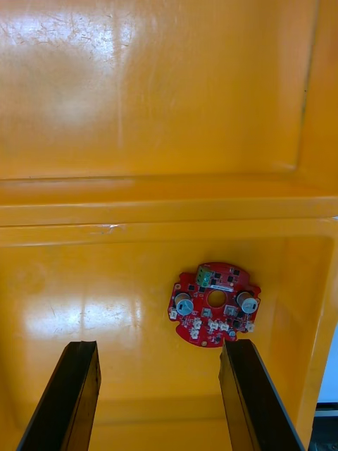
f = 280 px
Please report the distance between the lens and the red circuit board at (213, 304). Approx. 0.280 m.
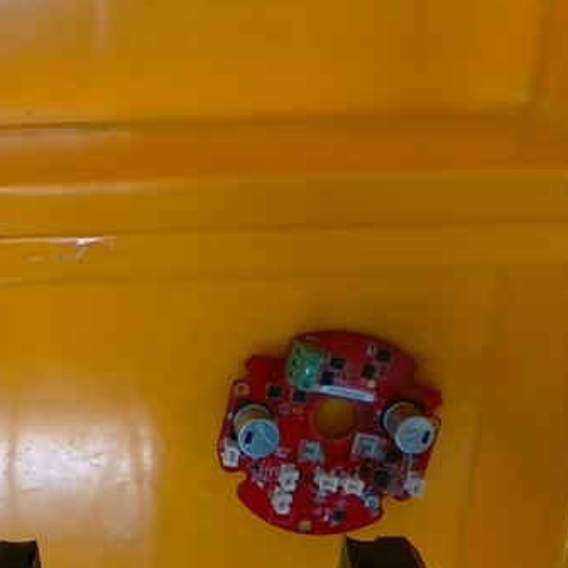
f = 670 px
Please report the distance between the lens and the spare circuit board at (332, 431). Approx. 0.280 m.
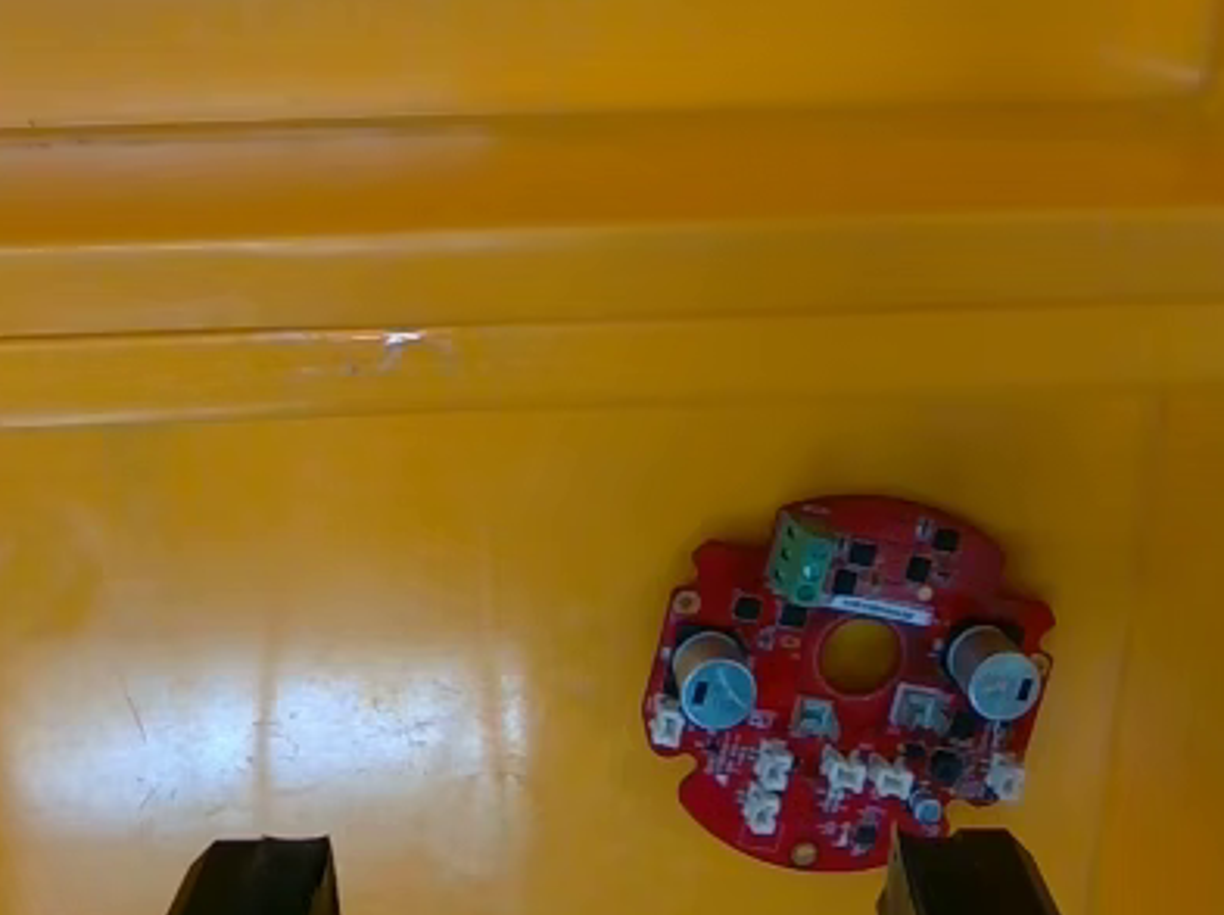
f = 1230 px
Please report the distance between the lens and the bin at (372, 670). Approx. 0.281 m.
